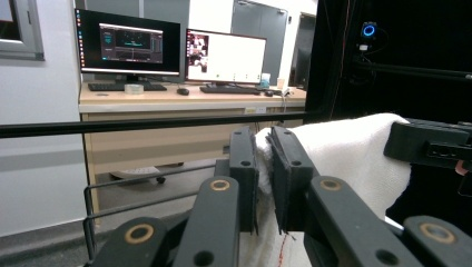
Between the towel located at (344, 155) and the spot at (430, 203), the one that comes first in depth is the towel located at (344, 155).
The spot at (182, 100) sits 54.5 in from the camera.
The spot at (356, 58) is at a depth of 57.2 in.
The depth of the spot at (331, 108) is 59.3 in.
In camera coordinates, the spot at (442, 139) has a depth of 5.6 in.
